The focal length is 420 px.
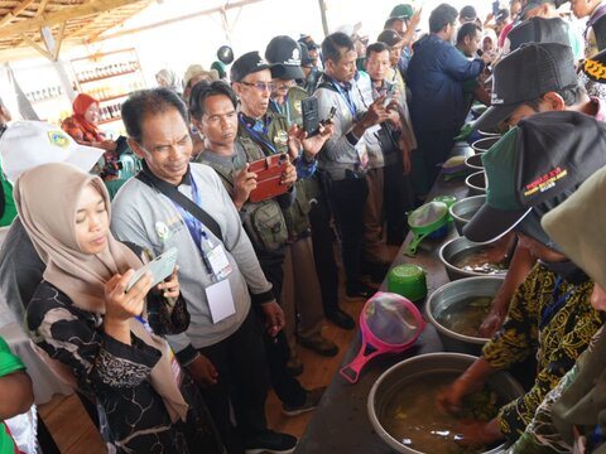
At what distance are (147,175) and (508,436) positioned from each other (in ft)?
4.74

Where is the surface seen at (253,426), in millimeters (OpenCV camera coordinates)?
(-246, 1001, 2114)

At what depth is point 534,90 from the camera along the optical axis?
1.48m

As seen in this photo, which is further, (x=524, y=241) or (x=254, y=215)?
(x=254, y=215)

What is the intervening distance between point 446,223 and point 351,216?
50.2 inches

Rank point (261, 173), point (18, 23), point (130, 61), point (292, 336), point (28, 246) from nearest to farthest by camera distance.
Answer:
1. point (28, 246)
2. point (261, 173)
3. point (292, 336)
4. point (18, 23)
5. point (130, 61)

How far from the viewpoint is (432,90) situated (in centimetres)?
397

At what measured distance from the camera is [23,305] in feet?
4.64

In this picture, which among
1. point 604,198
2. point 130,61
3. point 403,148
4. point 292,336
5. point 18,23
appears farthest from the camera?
point 130,61

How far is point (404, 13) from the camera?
18.0ft

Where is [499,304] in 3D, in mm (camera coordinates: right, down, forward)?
(637, 251, 1331)

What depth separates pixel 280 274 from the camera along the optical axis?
2.45 meters

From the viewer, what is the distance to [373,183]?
3467 millimetres

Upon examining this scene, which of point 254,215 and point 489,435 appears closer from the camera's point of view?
point 489,435

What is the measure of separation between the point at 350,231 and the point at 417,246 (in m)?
1.34

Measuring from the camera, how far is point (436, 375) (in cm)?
120

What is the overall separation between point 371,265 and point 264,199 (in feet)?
5.27

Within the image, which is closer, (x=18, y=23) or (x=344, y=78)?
(x=344, y=78)

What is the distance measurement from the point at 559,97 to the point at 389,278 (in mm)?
893

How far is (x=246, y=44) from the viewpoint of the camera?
14620mm

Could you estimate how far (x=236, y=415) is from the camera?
212 centimetres

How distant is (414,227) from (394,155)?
176 cm

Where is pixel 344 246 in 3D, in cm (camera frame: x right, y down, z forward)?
(34, 16, 338)
